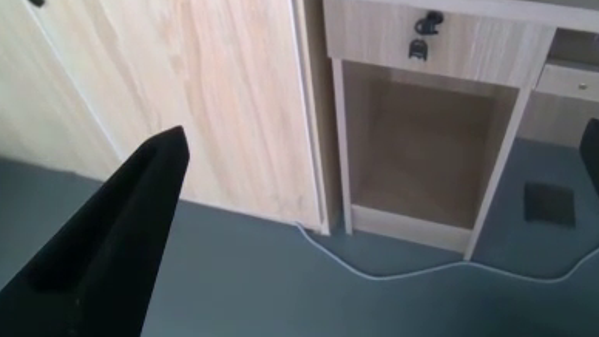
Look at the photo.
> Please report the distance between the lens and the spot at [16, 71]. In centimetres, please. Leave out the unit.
93
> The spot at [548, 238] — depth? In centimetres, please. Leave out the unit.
104
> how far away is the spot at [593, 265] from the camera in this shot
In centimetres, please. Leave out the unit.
100
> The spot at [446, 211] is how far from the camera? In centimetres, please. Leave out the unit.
98
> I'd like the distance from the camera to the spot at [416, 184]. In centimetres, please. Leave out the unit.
102
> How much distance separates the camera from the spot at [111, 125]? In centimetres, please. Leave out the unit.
97
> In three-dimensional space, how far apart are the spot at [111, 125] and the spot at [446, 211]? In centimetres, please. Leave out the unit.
65
